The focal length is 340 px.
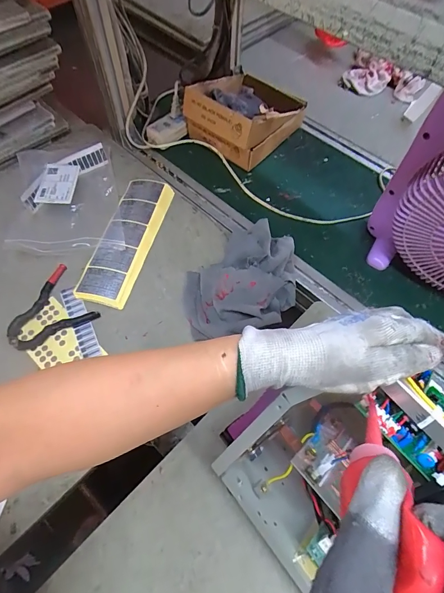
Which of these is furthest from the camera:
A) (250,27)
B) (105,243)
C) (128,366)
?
(250,27)

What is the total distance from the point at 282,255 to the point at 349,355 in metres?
0.335

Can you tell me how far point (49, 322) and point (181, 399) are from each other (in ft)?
1.304

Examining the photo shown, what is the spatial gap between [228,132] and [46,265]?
17.01 inches

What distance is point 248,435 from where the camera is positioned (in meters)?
0.342

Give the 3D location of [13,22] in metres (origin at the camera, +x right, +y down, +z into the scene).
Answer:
(-0.331, -0.435, 0.543)

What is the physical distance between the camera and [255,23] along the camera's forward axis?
1.049 meters

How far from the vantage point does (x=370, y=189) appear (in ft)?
2.450

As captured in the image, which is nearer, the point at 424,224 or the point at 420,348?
the point at 420,348

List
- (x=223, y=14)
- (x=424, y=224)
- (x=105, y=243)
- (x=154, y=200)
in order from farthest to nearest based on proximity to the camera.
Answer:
(x=223, y=14) → (x=154, y=200) → (x=105, y=243) → (x=424, y=224)

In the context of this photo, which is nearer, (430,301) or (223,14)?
(430,301)

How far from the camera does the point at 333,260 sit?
63.7 centimetres

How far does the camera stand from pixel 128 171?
704 millimetres

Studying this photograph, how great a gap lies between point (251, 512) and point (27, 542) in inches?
18.58

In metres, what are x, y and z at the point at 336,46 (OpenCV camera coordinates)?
(0.352, -0.763, 1.046)

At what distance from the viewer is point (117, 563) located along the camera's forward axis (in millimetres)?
416

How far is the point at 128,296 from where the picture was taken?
57.7cm

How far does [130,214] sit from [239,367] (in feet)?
1.604

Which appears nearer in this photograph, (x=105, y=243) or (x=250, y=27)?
(x=105, y=243)

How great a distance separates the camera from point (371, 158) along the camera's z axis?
80.3 centimetres

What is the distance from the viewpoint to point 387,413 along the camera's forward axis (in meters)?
0.276

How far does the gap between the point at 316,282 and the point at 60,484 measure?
1.652 feet

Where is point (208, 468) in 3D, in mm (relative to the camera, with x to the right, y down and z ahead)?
(-18, 232, 460)
